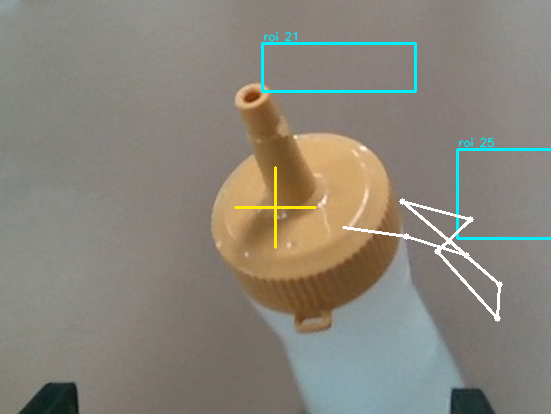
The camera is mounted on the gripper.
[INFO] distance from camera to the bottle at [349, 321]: 18.2 cm
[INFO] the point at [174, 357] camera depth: 34.9 cm
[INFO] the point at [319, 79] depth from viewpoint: 45.5 cm
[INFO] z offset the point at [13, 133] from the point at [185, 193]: 10.4 cm
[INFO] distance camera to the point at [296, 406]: 31.1 cm
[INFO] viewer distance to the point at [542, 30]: 41.8 cm
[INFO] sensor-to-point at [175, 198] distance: 42.4 cm
